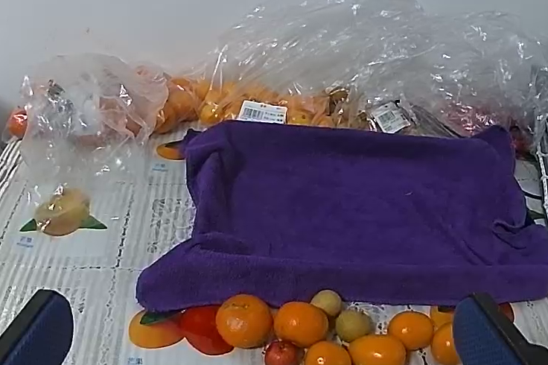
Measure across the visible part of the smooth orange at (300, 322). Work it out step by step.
Physical span ≈ 4.0 cm
Edges: (275, 313), (327, 332)
Span in the image = sqrt((327 - 275)^2 + (332 - 313)^2) = 55 px
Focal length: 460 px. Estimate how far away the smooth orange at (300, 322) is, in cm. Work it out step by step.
Depth = focal length * physical span / span in the image = 460 * 4.0 / 55 = 33.5 cm
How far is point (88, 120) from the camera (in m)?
0.465
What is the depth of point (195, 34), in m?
0.609
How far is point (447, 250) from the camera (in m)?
0.414
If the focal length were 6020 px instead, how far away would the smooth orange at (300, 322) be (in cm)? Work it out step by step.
Depth = focal length * physical span / span in the image = 6020 * 4.0 / 55 = 437.8 cm
